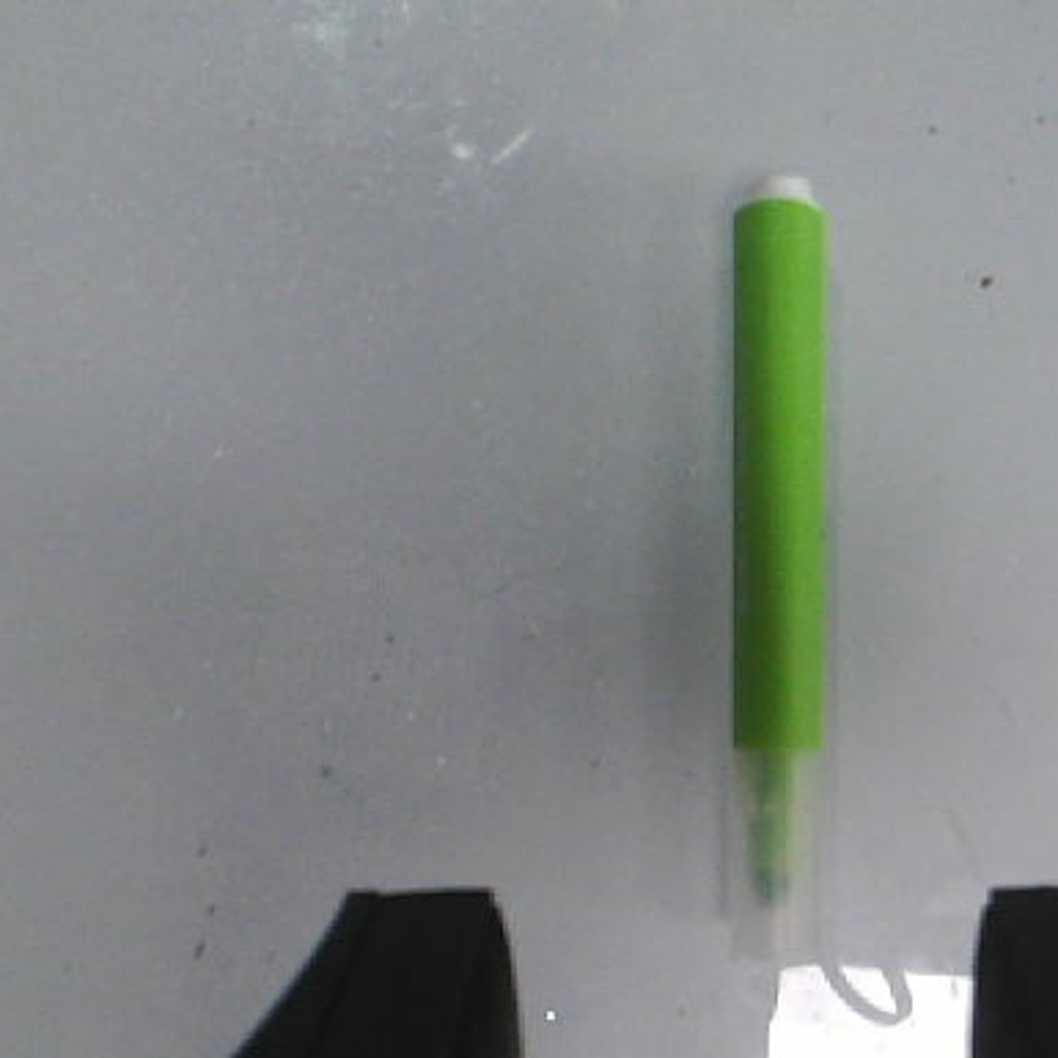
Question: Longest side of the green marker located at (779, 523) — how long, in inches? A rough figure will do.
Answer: 5 in or so.

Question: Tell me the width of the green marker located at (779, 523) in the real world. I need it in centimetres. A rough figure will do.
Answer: roughly 2 cm

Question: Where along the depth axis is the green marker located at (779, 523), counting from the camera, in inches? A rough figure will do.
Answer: Roughly 10 in from the viewpoint.

